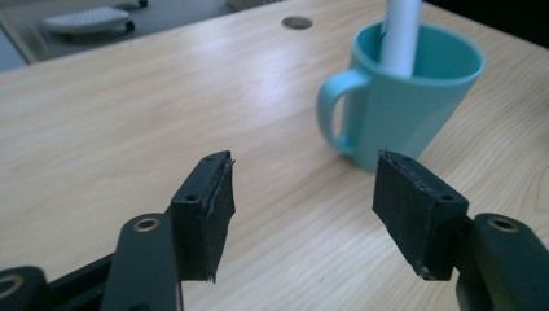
What's the 3D distance the mug at pixel (x=402, y=103) to point (x=506, y=213)?
(1) 13.1cm
(2) 28.6cm
(3) 6.0cm
(1)
Say which is nearer to the lens: the mug at pixel (x=402, y=103) or point (x=337, y=170).
(1) the mug at pixel (x=402, y=103)
(2) point (x=337, y=170)
(1)
distance camera point (x=118, y=218)
(1) 39.2cm
(2) 21.6cm
(3) 11.9cm
(4) 6.6cm
(2)
Guess how far point (x=506, y=213) is from the lens.
(1) 6.1cm
(2) 42.7cm
(3) 22.4cm
(4) 11.7cm
(3)
Along the viewing direction, how far away is point (x=69, y=213)?
(1) 14.3cm
(2) 33.4cm
(3) 51.0cm
(4) 21.8cm
(4)
